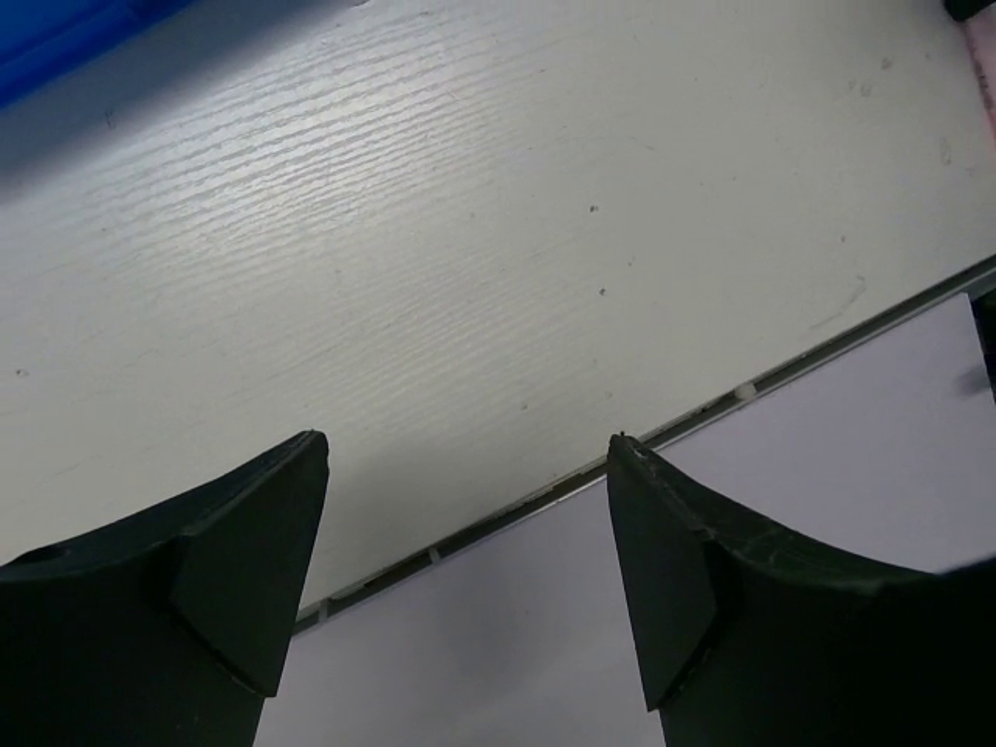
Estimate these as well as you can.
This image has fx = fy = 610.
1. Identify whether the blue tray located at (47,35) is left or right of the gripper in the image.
left
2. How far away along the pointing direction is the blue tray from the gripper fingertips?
5.3 inches
